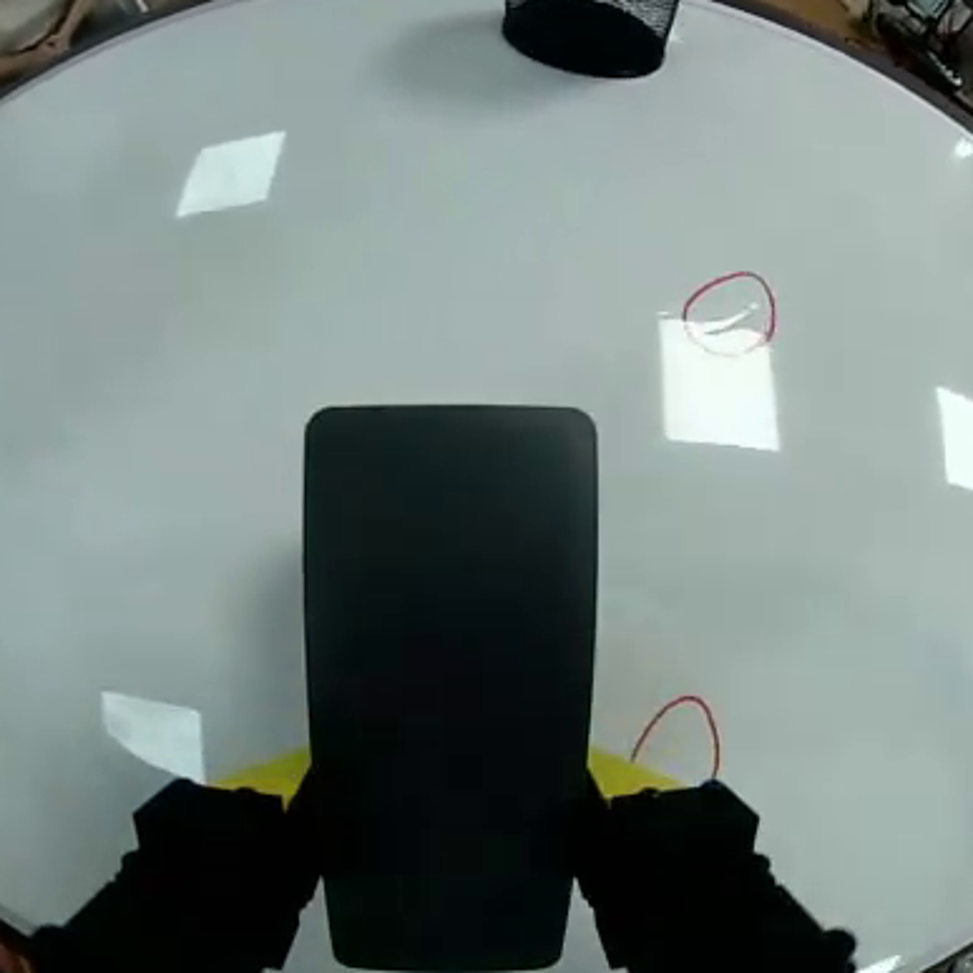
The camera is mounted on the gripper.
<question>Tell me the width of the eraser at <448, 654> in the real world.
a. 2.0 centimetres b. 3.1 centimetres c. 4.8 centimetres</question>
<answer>c</answer>
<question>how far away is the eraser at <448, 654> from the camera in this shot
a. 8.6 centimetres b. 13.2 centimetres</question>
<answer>a</answer>
